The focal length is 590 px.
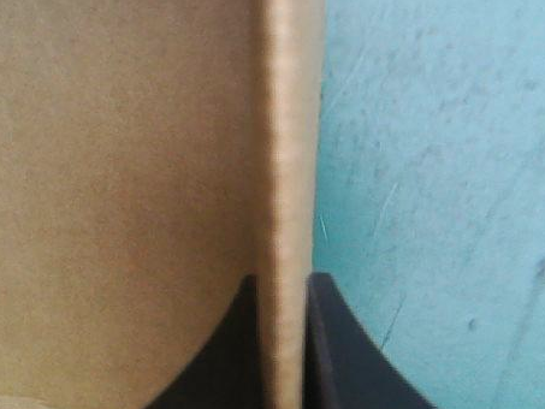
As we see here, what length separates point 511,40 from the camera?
0.808 ft

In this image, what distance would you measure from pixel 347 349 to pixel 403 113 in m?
0.179

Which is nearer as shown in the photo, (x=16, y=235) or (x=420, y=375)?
(x=16, y=235)

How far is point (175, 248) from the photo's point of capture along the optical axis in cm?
18.2

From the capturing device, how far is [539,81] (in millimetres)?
248

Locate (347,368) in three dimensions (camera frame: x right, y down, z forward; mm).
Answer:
(11, 23, 86)

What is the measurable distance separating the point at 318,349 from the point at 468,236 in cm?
18.5

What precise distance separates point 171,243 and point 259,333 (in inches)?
3.57

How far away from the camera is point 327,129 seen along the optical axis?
10.09 inches

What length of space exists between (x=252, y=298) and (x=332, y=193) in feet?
0.516

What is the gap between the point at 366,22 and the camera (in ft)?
0.816

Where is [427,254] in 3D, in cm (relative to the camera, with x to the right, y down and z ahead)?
(6.8, 2.2, 26.1)

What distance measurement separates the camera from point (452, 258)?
0.261 meters

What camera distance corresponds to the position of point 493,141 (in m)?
0.253

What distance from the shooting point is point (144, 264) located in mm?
184

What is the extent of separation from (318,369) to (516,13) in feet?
0.692

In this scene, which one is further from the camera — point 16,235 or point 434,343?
point 434,343

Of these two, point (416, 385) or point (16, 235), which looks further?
point (416, 385)

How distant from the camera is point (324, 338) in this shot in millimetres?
94

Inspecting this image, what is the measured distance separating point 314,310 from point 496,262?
182 mm

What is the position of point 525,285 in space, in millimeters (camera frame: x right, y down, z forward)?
(109, 35, 261)
